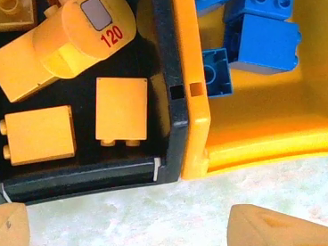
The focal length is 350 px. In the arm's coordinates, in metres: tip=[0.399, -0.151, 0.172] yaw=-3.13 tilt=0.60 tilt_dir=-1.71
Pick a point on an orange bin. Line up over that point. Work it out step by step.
Orange bin: at (195, 99)
Where the gripper would land: (109, 154)
Offset right in the image ~ 0.041 m
Offset up in the image ~ 0.032 m
Image right, in the arm's axes = (cos(yaw), sin(yaw)) = (cos(-3.13), sin(-3.13)) = (-1.000, -0.012)
Image up, in the arm's axes = (-sin(yaw), cos(yaw)) = (0.012, -1.000)
Move = offset right * image right + offset up * image up = 0.041 * (-1.000, -0.012) + 0.032 * (0.012, -1.000) = (-0.041, -0.032) m
Target = tip + move = (0.399, -0.151) + (-0.041, -0.032) = (0.358, -0.183) m
Length of the move = sqrt((-0.041)**2 + (-0.032)**2) = 0.052 m
Lined up before moving (within 0.02 m)? 0.052 >= 0.02, so no
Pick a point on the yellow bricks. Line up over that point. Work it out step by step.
Yellow bricks: at (38, 134)
Where the gripper would land: (109, 154)
Offset right in the image ~ -0.043 m
Offset up in the image ~ 0.011 m
Image right, in the arm's axes = (cos(yaw), sin(yaw)) = (cos(-3.13), sin(-3.13)) = (-1.000, -0.012)
Image up, in the arm's axes = (-sin(yaw), cos(yaw)) = (0.012, -1.000)
Move = offset right * image right + offset up * image up = -0.043 * (-1.000, -0.012) + 0.011 * (0.012, -1.000) = (0.043, -0.010) m
Target = tip + move = (0.399, -0.151) + (0.043, -0.010) = (0.442, -0.161) m
Length of the move = sqrt(0.043**2 + (-0.010)**2) = 0.044 m
Lined up before moving (within 0.02 m)? 0.044 >= 0.02, so no
